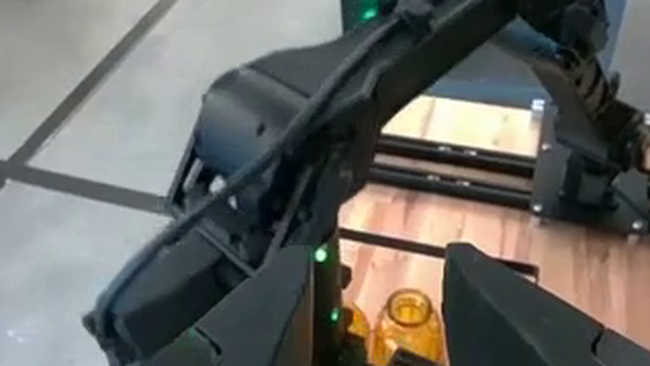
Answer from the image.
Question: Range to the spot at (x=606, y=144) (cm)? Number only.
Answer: 65.3

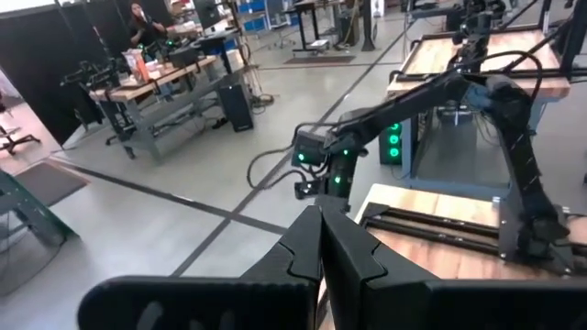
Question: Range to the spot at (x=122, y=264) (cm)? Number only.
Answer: 212.7

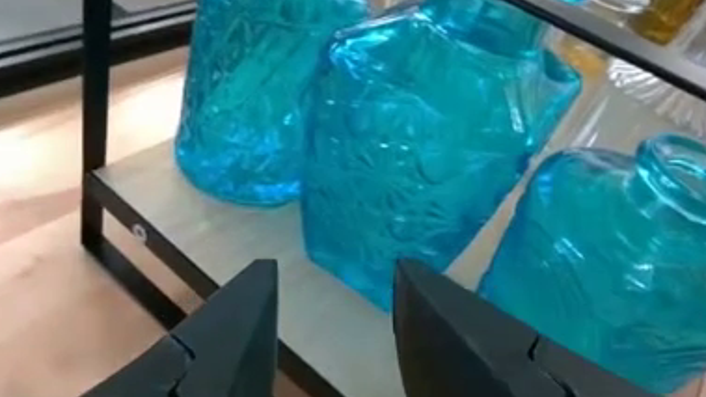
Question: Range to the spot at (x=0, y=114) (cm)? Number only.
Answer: 29.7

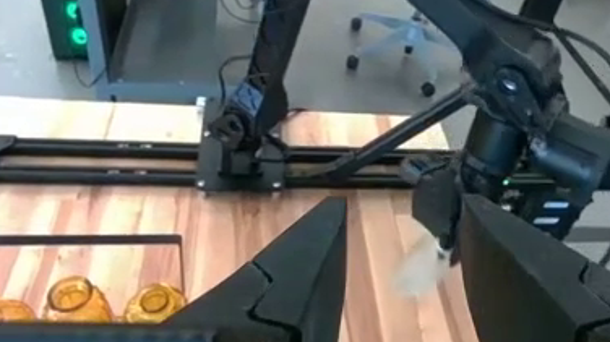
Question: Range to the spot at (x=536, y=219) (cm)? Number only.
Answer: 87.8

